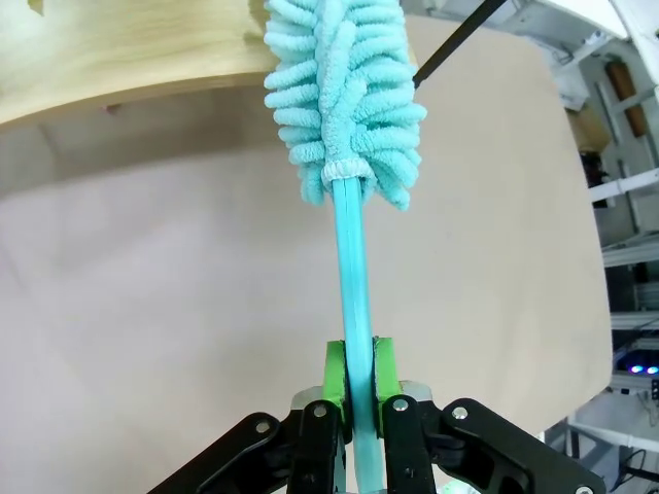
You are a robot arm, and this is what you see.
The camera is separated from the spot at pixel (508, 77) by 0.473 m.
The camera is separated from the spot at pixel (336, 139) by 0.124 m.
The camera is separated from the spot at pixel (381, 363) by 0.126 m.
The camera is separated from the spot at pixel (531, 116) by 0.479 m.
The camera is separated from the spot at pixel (558, 115) by 0.502 m.
